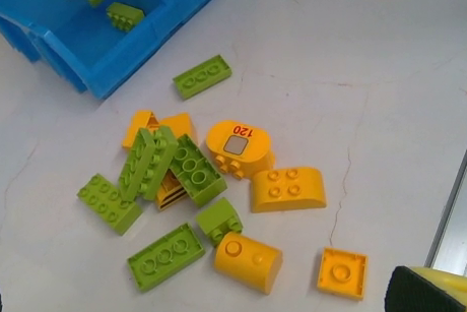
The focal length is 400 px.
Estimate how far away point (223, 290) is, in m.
0.323
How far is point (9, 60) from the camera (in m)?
0.631
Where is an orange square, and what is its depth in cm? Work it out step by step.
Pixel: (340, 270)
Opposite edges: (338, 295), (347, 252)
Size in pixels = sqrt((347 - 338)^2 + (295 - 252)^2) = 44 px
Physical size ≈ 3.3 cm
Distance = focal length * physical size / size in pixels = 400 * 3.3 / 44 = 30.0 cm
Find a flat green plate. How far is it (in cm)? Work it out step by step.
Pixel: (202, 76)
Opposite edges: (176, 90), (227, 64)
Size in pixels = sqrt((227 - 176)^2 + (90 - 64)^2) = 57 px
Physical size ≈ 6.6 cm
Distance = focal length * physical size / size in pixels = 400 * 6.6 / 57 = 46.3 cm
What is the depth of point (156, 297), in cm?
33.6
